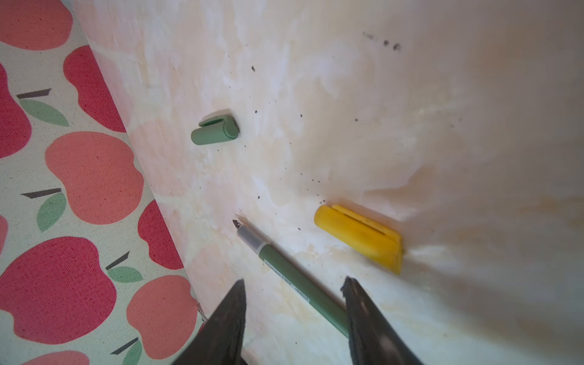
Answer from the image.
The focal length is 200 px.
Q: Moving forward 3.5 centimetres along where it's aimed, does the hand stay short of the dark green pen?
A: No
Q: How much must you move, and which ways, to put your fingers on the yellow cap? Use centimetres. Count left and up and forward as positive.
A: [-3.3, 2.6, 0.3]
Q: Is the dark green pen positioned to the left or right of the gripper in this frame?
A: right
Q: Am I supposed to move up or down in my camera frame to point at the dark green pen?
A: down
